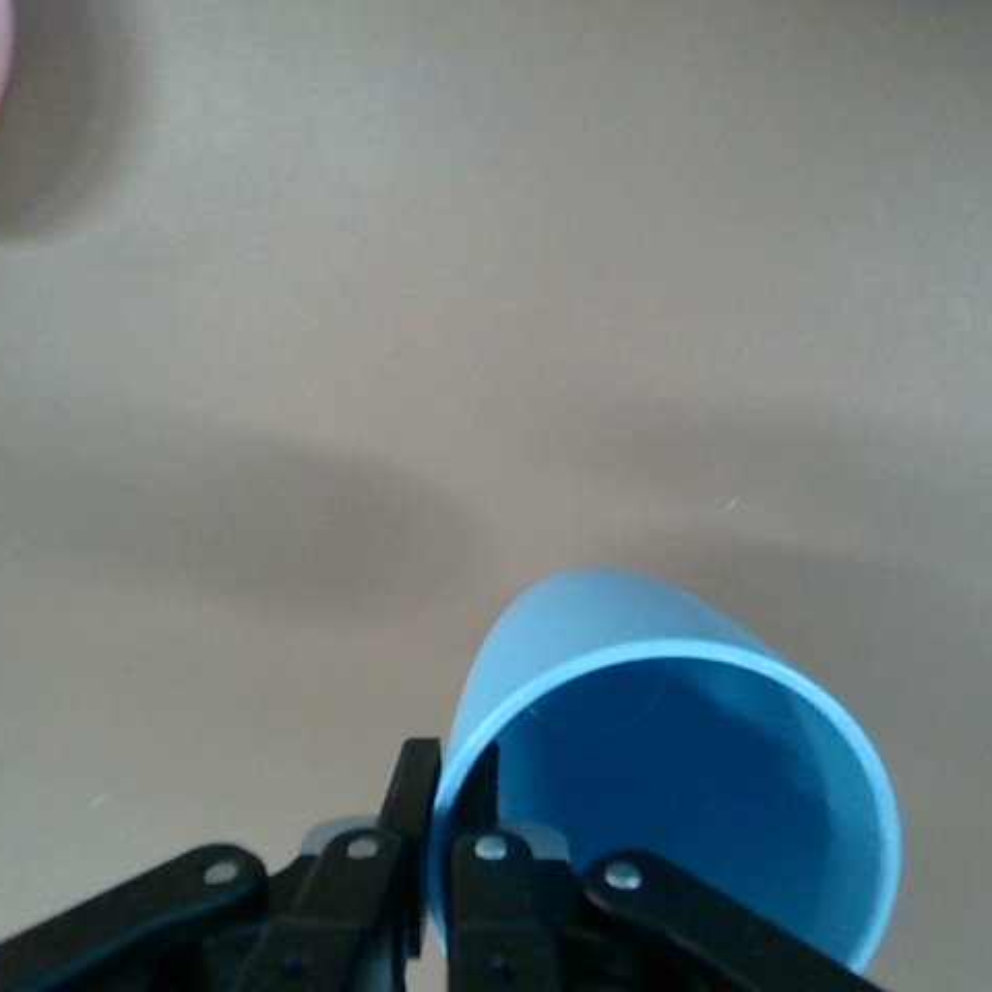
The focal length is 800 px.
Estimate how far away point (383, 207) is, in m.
0.312
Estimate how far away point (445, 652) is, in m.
0.363
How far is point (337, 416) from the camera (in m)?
0.335
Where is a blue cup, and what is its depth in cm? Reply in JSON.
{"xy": [649, 724], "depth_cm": 22.5}
